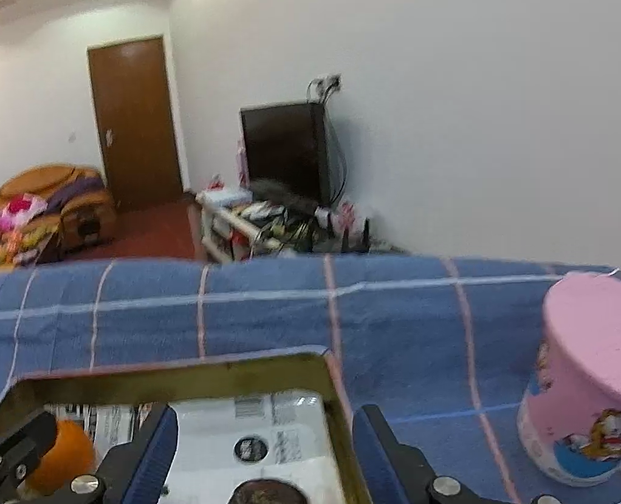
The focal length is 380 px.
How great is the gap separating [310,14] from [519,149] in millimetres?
1150

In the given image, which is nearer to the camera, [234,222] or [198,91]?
[234,222]

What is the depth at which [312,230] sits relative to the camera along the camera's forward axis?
143.2 centimetres

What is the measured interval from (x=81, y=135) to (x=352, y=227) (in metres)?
3.532

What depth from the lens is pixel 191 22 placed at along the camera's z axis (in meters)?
2.882

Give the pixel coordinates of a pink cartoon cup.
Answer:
(605,376)

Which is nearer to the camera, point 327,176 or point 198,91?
point 327,176

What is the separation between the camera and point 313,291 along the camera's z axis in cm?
25.0

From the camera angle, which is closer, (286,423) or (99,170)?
(286,423)

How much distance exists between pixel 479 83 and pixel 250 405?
1.055 metres

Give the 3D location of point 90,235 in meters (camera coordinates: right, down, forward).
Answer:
(-1.866, -0.205, 2.820)

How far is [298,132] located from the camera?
152.9 cm

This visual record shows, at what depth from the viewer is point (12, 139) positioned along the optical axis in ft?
9.727

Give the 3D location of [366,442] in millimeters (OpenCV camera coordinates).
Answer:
(16, 50, 90)

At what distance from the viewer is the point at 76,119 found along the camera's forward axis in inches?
131.60

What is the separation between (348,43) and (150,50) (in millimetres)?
3312

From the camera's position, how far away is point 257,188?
202.5cm

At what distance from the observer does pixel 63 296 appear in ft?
0.852
